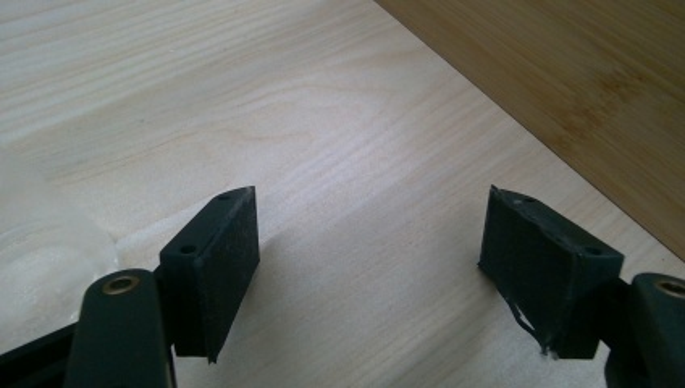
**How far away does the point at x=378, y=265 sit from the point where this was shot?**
10.6 cm

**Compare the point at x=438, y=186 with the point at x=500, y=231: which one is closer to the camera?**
The point at x=500, y=231

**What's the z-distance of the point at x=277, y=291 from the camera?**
10.2 cm

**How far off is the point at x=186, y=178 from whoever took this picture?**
12.1 cm

